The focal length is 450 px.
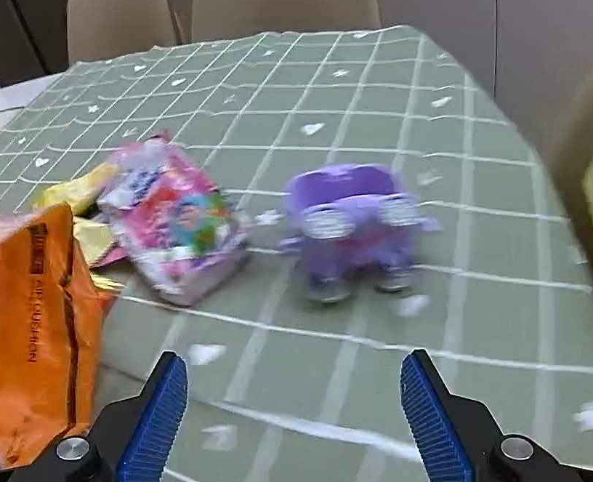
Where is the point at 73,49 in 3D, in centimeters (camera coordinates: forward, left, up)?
(110.7, 64.7, 56.2)

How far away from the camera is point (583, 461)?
0.146m

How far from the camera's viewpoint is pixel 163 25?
3.226 ft

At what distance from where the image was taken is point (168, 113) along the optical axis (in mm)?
418

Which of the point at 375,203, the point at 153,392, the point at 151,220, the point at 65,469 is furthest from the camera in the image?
the point at 151,220

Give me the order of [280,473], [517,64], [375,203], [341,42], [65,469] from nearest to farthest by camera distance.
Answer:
[65,469], [280,473], [375,203], [341,42], [517,64]

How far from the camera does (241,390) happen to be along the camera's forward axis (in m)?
0.206

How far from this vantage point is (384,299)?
0.744 feet

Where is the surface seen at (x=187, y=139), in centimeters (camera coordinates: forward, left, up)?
(37.3, 9.4, 8.7)

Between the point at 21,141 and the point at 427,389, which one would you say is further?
the point at 21,141

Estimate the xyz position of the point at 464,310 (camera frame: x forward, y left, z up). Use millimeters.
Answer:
(213, -84, -35)

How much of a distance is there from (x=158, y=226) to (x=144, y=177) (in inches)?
1.48

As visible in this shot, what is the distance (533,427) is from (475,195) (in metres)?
0.150

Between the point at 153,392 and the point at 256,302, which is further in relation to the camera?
the point at 256,302

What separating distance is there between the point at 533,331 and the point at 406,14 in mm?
1027

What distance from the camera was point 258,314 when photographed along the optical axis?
0.775 ft

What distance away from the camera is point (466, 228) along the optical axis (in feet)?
0.813

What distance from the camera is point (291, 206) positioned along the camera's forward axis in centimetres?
23.2

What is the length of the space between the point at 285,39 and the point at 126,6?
29.60 inches

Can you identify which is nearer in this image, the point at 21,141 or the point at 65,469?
the point at 65,469

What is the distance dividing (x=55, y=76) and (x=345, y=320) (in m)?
0.658

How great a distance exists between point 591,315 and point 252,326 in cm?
17.9

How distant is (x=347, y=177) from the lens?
24.9cm
